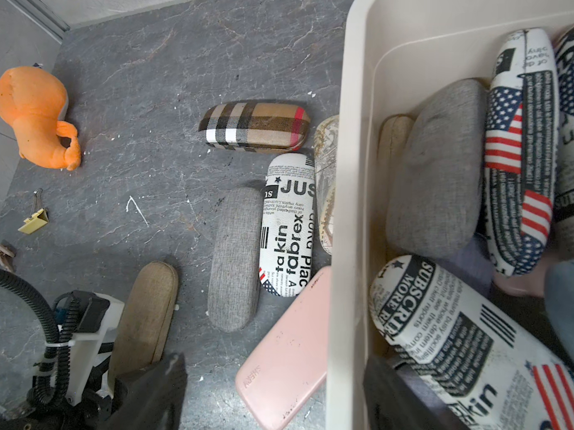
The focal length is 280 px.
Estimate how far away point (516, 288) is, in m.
0.211
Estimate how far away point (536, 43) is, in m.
0.183
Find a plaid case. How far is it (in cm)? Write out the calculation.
Pixel: (247, 126)
Edges: (252, 151), (255, 101)
Size in the image = sqrt((255 - 252)^2 + (151 - 101)^2) = 50 px
Actual size ≈ 6.4 cm
Distance from the camera = focal length * actual size / size in the image = 280 * 6.4 / 50 = 35.8 cm
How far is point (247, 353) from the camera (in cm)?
33.2
